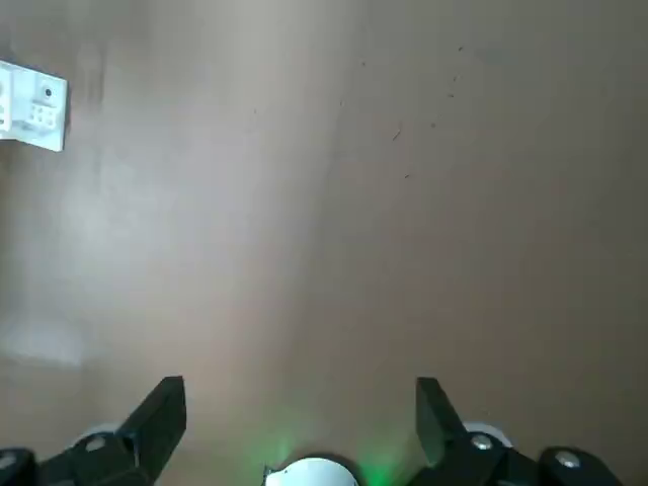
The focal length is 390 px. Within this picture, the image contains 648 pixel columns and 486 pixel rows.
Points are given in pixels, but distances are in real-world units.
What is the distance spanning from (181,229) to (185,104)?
177 mm

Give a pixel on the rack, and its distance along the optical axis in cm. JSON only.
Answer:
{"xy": [31, 115], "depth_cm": 53.7}

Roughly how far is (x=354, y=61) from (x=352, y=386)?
0.489m

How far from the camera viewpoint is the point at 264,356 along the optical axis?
0.636 meters

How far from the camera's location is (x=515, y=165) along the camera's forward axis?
0.527 metres

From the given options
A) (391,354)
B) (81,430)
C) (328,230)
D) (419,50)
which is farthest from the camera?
(81,430)

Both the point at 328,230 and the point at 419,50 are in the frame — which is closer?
the point at 419,50

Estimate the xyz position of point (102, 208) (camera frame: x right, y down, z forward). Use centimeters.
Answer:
(-33.1, -5.5, 57.9)

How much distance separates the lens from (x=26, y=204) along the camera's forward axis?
0.583 m

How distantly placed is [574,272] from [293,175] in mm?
430

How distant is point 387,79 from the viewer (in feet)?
1.661

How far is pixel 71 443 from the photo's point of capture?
0.714 metres

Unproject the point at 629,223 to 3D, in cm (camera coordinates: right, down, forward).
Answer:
(42.2, -3.0, 54.0)

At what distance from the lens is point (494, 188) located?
538mm

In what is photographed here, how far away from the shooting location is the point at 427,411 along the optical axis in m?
0.120

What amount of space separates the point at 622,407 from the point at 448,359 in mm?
293

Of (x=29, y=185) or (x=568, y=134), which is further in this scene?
(x=29, y=185)

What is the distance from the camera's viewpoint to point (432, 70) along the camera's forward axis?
50.0cm
